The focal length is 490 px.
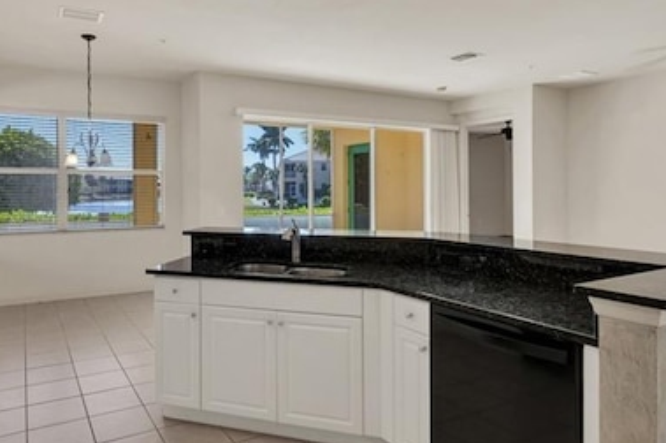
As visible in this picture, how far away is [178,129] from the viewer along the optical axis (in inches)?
241

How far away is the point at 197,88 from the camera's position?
18.1 ft

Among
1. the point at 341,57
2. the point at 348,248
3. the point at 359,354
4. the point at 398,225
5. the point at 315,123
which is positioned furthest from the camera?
the point at 398,225

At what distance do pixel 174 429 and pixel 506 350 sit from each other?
1.85 meters

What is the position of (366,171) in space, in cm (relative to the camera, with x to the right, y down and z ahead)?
(45, -78, 761)

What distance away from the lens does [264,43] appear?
4496mm

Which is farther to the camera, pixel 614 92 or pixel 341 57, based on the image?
pixel 614 92

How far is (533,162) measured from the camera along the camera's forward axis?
704 cm

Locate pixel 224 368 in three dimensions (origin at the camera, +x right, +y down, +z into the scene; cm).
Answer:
(-62, 81, 271)

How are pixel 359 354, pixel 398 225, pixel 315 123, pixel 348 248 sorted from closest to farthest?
pixel 359 354 → pixel 348 248 → pixel 315 123 → pixel 398 225

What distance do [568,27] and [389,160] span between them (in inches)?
142

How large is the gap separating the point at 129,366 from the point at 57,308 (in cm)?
210

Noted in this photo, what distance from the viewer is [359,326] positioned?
257 centimetres

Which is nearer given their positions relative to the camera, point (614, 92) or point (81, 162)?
point (81, 162)

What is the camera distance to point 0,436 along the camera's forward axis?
251 cm

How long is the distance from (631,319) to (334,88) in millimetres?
5502

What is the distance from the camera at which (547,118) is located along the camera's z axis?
7.16 m

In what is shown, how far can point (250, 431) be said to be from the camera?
9.13 feet

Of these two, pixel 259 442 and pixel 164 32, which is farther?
pixel 164 32

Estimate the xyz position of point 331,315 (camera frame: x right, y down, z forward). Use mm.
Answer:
(-29, 479, 2596)

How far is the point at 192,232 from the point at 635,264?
7.91ft

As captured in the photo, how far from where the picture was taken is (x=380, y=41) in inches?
183

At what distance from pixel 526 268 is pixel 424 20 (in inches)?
94.0
